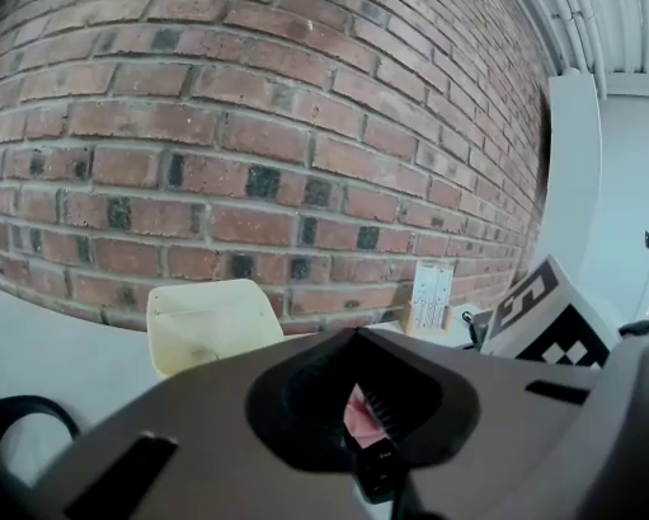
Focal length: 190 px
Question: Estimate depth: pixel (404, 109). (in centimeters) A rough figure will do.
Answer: 25 centimeters.

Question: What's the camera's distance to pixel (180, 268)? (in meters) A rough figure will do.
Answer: 0.24 meters.

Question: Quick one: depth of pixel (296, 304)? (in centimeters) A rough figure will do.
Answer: 32 centimeters.

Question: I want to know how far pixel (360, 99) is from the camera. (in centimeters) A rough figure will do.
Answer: 23 centimeters.

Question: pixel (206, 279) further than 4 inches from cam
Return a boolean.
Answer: True

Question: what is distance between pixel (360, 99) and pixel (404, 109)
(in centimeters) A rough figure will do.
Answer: 9 centimeters.

